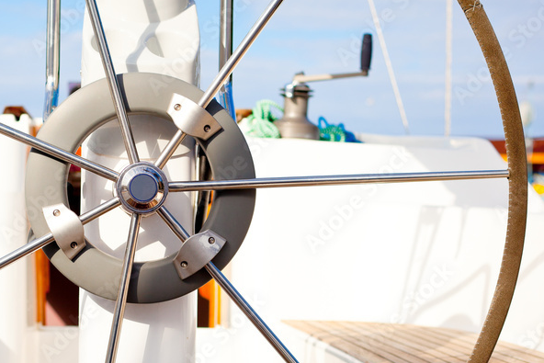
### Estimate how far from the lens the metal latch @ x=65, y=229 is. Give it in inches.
45 in

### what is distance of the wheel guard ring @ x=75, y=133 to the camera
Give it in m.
1.16 m

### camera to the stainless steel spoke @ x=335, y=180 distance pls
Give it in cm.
109 cm

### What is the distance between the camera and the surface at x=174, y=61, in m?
1.25 m

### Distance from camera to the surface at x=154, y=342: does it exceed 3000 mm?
no

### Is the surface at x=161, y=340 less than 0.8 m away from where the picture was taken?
no

